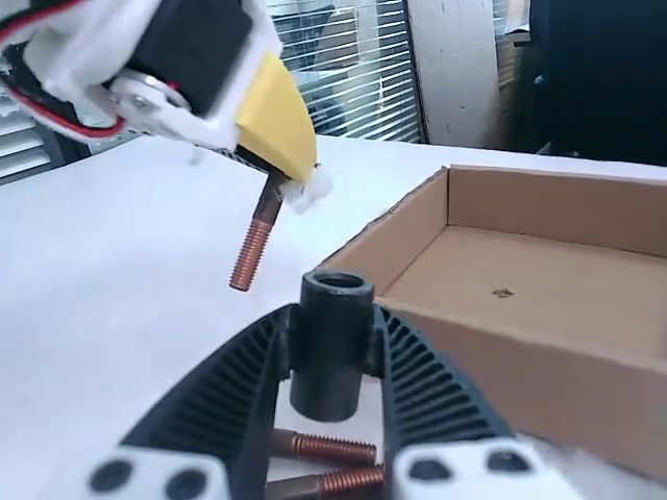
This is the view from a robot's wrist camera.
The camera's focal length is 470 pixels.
- Let me know the length of the dark cylindrical metal sleeve at (327, 346). In m, please. Leave out the unit.
= 0.039
- Please work out how wide the dark cylindrical metal sleeve at (327, 346) is. In m, please. Leave out the unit.
= 0.019
- I need to know which is nearer the camera, the dark cylindrical metal sleeve at (327, 346) or the brown cardboard box at (528, 273).
= dark cylindrical metal sleeve
- Measure how far the brown cardboard box at (528, 273) and the dark cylindrical metal sleeve at (327, 346) are from each other. In m, please. Leave out the unit.
= 0.183
